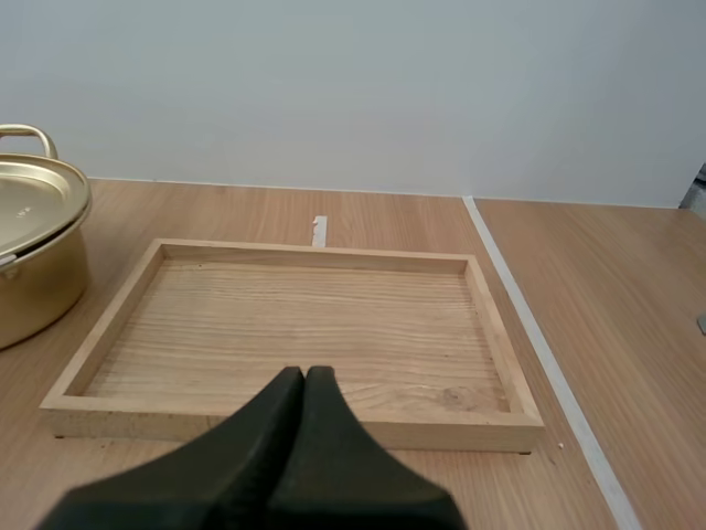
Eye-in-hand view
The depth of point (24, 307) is 265 millimetres.
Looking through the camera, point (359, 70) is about 409 millimetres away.
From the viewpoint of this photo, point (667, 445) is 248 millimetres away.
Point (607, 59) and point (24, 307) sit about 521 millimetres from each other.
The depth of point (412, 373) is 268 millimetres.
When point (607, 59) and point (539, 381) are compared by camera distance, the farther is point (607, 59).
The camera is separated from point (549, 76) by 414 millimetres.
